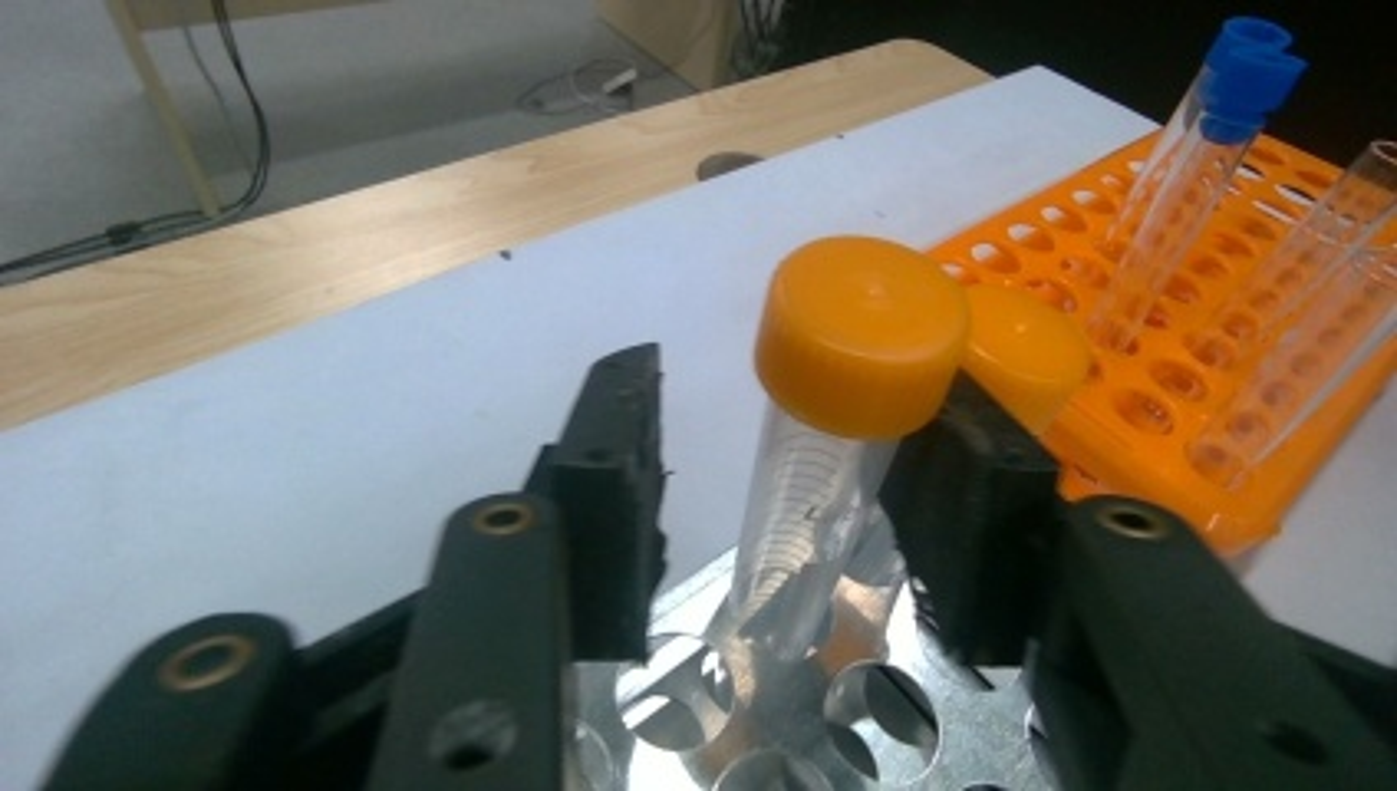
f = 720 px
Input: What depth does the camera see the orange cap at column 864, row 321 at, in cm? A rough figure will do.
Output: 8 centimetres
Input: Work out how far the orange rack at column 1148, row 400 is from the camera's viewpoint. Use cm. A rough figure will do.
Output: 21 centimetres
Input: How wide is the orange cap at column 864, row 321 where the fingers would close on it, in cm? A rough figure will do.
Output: 2 centimetres
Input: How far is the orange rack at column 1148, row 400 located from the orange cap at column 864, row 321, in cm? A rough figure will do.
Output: 17 centimetres
